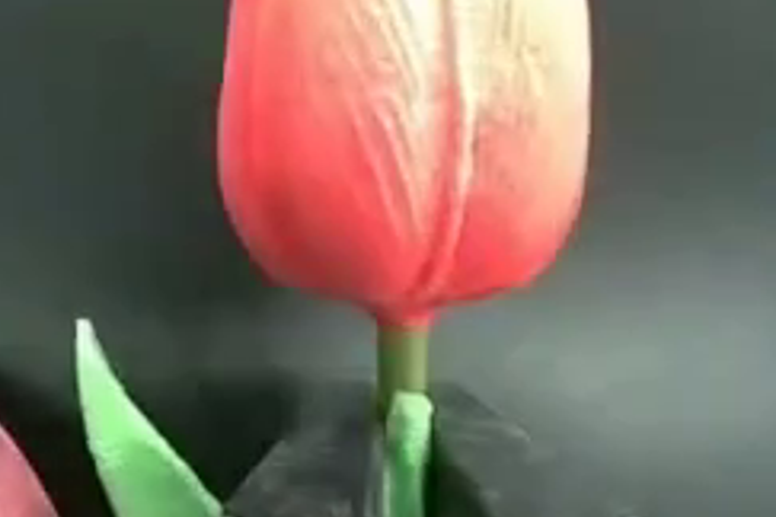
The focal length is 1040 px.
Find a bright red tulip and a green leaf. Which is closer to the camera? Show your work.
Bright red tulip: at (410, 14), depth ≈ 8.7 cm
Green leaf: at (161, 502), depth ≈ 11.8 cm
Depths: 8.7 < 11.8
Closer to the camera: bright red tulip
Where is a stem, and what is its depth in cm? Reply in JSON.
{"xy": [403, 339], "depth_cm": 9.9}
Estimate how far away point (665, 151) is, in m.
0.14
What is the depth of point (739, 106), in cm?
14.7
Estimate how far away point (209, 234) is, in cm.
13.7
